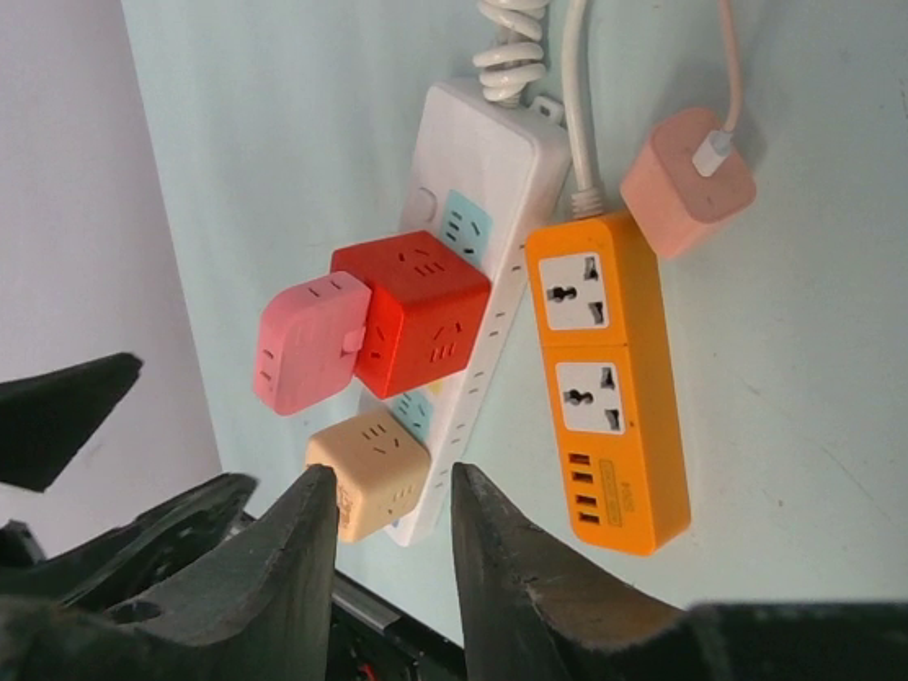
- Toward the red cube near (431,289): must the orange power strip shift left or right in the frame?
(a) right
(b) left
- b
- is the pink charger block near (316,311) on the left or right of the robot's hand in this shot?
(a) right
(b) left
- b
- gripper goes 14 inches forward, fingertips past the orange power strip?
(a) No
(b) Yes
- b
